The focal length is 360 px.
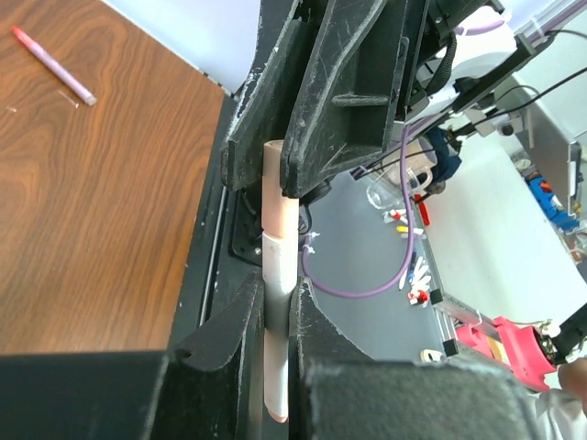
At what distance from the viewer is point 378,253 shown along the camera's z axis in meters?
0.71

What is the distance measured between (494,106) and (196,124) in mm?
643

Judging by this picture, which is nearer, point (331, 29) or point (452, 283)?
point (331, 29)

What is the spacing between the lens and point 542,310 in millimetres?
1977

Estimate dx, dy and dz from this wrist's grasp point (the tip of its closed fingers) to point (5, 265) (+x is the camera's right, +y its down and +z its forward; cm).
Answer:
(-22.1, 0.9, 12.7)

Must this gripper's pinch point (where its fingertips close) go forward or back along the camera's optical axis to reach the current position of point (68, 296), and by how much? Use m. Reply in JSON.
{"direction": "forward", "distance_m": 0.147}

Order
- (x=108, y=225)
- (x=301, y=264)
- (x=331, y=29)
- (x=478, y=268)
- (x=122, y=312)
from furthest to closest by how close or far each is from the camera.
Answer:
(x=478, y=268)
(x=301, y=264)
(x=108, y=225)
(x=122, y=312)
(x=331, y=29)

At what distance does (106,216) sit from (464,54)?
0.39 metres

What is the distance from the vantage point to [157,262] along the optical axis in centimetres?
37.0

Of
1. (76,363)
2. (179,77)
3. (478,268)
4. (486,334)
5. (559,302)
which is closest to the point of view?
(76,363)

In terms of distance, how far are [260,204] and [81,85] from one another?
9.81 inches

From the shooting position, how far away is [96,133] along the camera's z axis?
396 mm

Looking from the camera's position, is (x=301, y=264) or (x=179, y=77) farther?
(x=179, y=77)

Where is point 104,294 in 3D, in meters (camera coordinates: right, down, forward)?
(-0.174, 0.064, 0.316)

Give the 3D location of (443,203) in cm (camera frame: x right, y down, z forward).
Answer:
(110.5, -15.2, 273.3)

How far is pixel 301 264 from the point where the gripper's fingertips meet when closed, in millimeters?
374

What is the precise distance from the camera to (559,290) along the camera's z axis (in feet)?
6.44

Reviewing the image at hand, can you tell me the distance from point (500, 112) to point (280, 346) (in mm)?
826

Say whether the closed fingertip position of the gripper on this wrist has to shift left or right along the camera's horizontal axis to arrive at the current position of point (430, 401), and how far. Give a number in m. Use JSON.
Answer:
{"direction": "right", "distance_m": 0.020}

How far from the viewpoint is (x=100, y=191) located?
0.36 m

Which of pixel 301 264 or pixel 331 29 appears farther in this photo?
pixel 301 264

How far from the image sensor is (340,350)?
3.03 inches

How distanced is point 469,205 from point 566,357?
1.89 meters

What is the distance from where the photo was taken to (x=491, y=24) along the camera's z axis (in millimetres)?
373

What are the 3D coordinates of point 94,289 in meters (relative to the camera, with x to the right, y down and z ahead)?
(-0.181, 0.059, 0.313)

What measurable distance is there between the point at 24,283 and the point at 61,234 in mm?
54

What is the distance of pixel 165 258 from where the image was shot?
1.241ft
